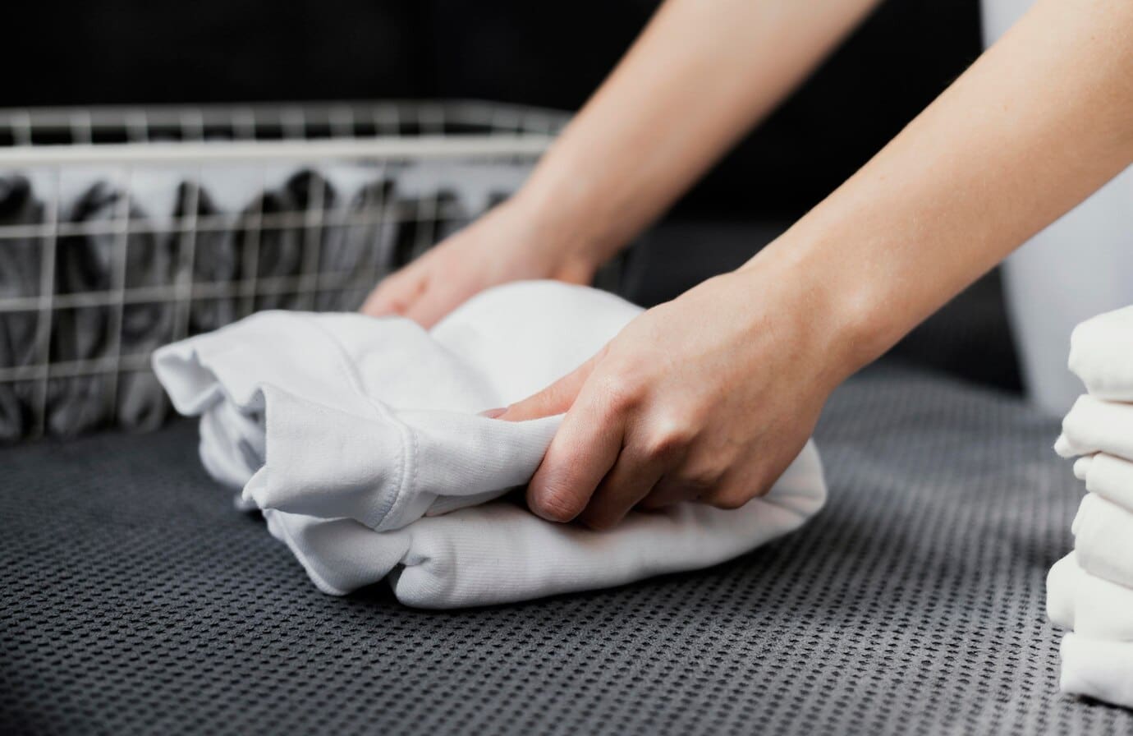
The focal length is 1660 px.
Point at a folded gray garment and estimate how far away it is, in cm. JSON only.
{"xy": [96, 320], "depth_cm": 83.6}
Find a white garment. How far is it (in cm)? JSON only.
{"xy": [431, 450], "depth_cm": 61.5}
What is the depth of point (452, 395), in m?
0.68
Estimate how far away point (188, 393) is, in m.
0.73
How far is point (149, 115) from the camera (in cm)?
117.0
